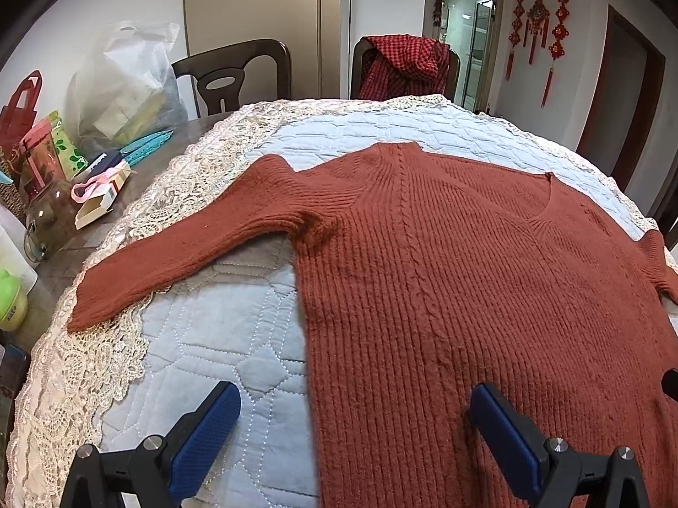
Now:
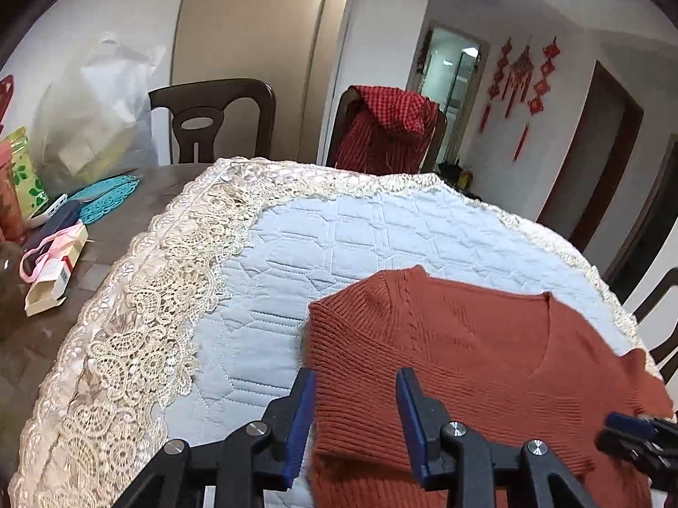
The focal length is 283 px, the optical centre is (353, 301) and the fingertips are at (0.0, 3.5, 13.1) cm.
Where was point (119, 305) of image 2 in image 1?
[159, 196]
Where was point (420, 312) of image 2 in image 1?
[411, 166]
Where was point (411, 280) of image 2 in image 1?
[405, 150]
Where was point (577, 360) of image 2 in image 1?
[584, 225]
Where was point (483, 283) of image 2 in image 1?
[480, 159]
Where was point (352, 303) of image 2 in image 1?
[350, 160]
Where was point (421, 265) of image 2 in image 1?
[417, 143]
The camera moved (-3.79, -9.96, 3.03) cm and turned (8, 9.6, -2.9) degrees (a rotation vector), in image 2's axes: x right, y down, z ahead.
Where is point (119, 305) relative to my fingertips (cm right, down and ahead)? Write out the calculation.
Same point in image 1: (159, 196)
Lens distortion: too large to triangulate
Estimated depth ~ 18.9 cm
Right of the camera ~ -21.0 cm
Down from the camera ~ 0.3 cm
Offset = (right, down, depth) - fingertips = (-21.0, 0.3, 18.9) - (0.0, 3.5, 13.1) = (-21.0, -3.2, 5.8) cm
If I closed now, would that point be between the fingertips? no
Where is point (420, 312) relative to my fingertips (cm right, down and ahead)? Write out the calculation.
Same point in image 1: (411, 166)
Lens distortion: too large to triangulate
Estimated depth ~ 23.3 cm
Right of the camera ~ 5.7 cm
Down from the camera ~ 0.9 cm
Offset = (right, down, depth) - fingertips = (5.7, 0.9, 23.3) - (0.0, 3.5, 13.1) = (5.7, -2.6, 10.2) cm
If I closed now, would that point be between the fingertips? no
